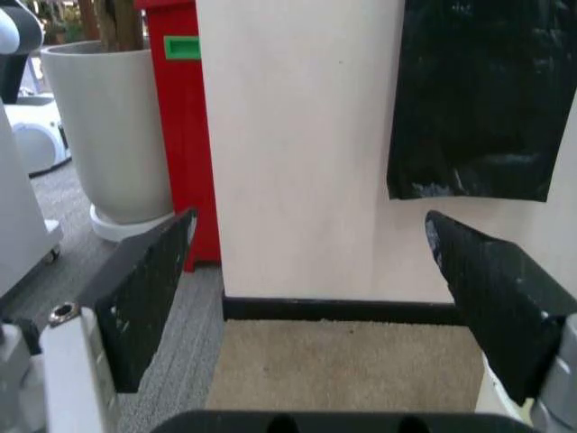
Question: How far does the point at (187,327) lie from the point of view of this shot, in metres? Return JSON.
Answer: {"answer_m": 0.779}

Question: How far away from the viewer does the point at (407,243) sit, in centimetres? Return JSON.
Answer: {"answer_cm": 69.6}

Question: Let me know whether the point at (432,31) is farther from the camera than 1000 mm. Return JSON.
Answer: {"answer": false}

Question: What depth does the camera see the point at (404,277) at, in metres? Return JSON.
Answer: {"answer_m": 0.733}

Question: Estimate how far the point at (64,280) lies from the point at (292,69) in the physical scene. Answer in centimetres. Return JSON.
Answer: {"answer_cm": 85.4}

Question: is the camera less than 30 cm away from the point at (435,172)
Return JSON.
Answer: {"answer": false}

